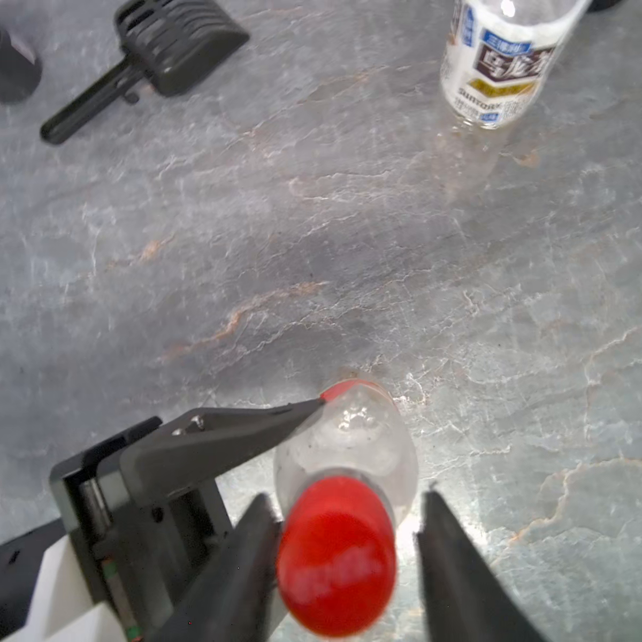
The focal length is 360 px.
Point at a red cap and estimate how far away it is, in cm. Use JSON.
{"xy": [336, 553], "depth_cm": 8.3}
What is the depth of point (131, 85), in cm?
37.7
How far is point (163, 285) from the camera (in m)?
0.359
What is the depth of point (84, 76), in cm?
39.8
